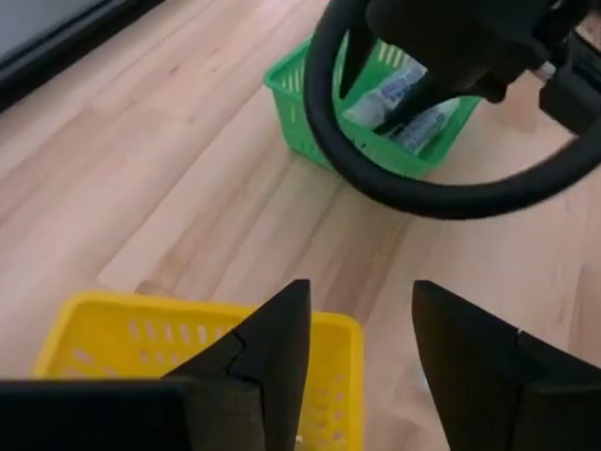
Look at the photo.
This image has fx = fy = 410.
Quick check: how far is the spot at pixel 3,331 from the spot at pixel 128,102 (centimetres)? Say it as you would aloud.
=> seventeen centimetres
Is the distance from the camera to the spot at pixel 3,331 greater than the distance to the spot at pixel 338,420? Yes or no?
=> yes
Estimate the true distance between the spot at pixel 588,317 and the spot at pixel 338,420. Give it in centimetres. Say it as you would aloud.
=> seventeen centimetres
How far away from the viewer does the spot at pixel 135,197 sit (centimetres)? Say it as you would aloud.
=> twenty-six centimetres
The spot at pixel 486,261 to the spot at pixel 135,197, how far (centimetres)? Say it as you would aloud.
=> twenty-two centimetres
